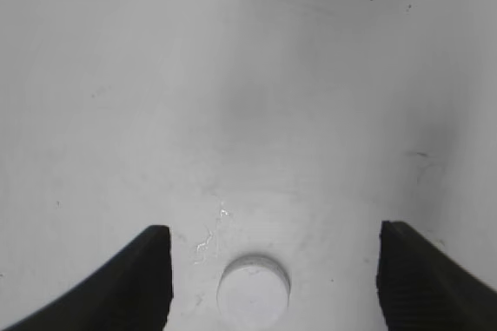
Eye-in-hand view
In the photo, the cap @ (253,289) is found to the left of the gripper.
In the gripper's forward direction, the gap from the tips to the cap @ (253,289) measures 9 cm.
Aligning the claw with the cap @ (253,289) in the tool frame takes 1 cm left and 9 cm down.
